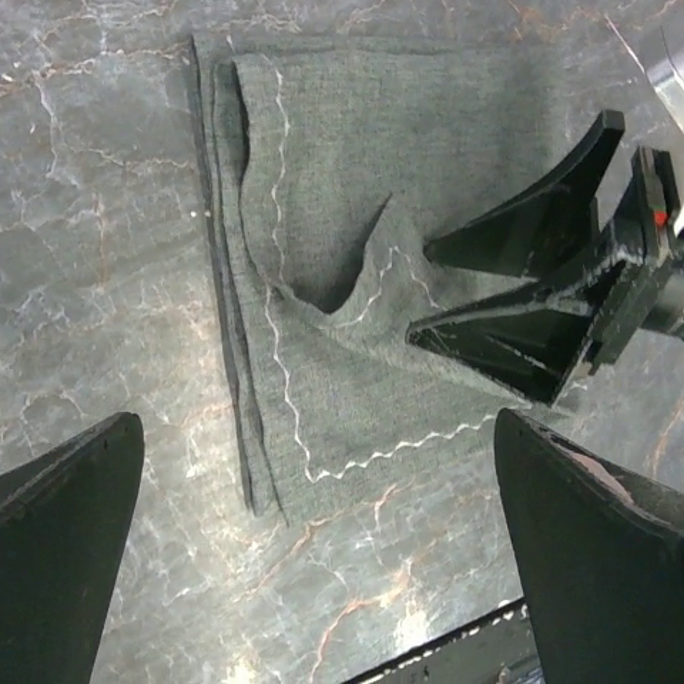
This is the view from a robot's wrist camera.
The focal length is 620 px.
How far forward along the gripper's pointing direction does the dark grey stitched cloth napkin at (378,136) sit relative to the gripper's fingertips?
1. 137 millimeters
2. 659 millimeters
3. 390 millimeters
4. 231 millimeters
-> 4
how far forward along the tool axis is the pale stitching at (432,435) relative to the finger tips
1. 121 millimeters
2. 576 millimeters
3. 1257 millimeters
4. 264 millimeters
-> 1
On which side, left or right, of the fingers is the pale stitching at (432,435)?
1. left
2. right
-> 2
sideways offset the dark grey stitched cloth napkin vs gripper
1. 35 millimeters to the right
2. 35 millimeters to the left
-> 1
